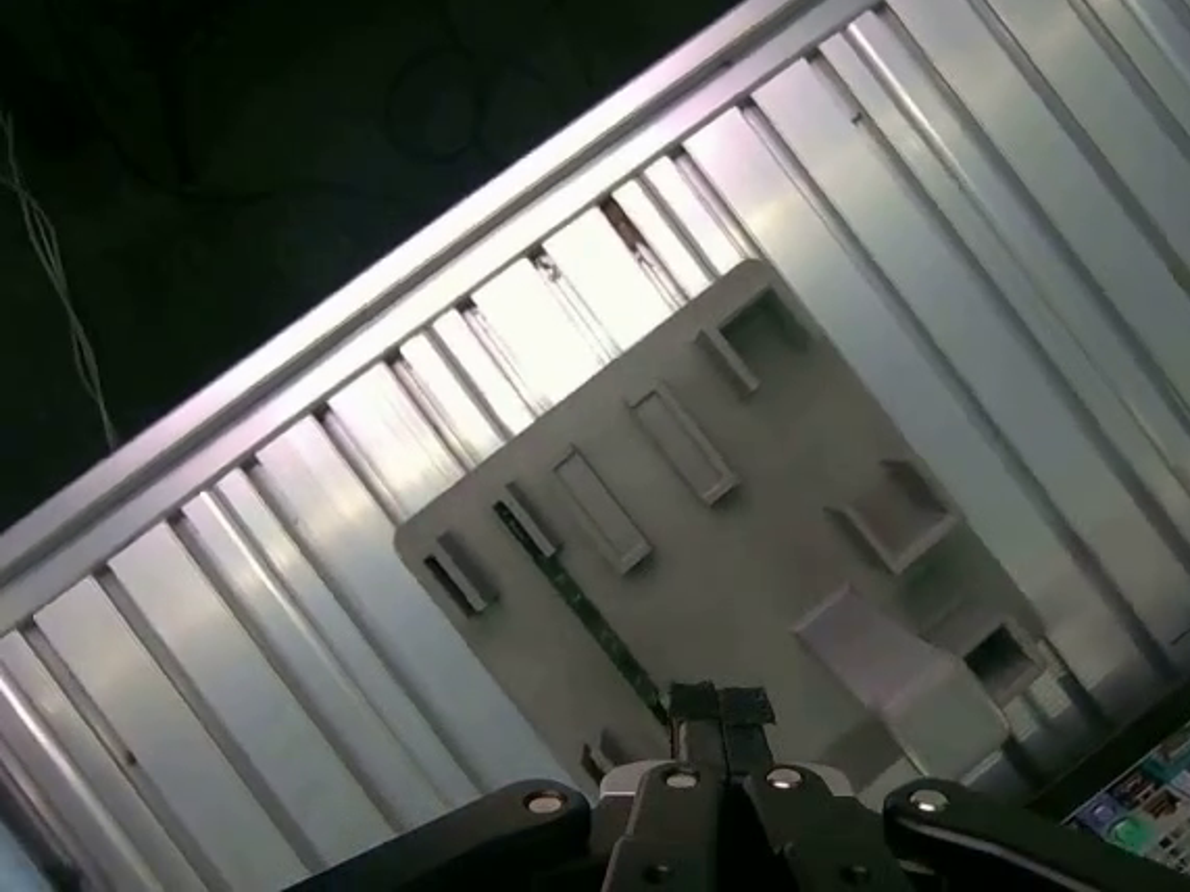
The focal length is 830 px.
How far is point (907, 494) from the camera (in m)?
0.36
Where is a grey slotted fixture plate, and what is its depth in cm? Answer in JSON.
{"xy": [724, 480], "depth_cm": 35.4}
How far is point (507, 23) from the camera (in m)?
1.21
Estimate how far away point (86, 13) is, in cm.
118.4
